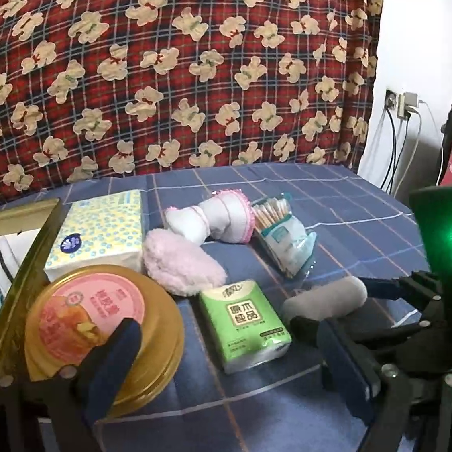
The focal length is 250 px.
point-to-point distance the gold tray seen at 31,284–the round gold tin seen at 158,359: 15.3 centimetres
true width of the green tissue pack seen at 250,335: 4.9 centimetres
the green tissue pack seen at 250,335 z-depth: 16.0 centimetres
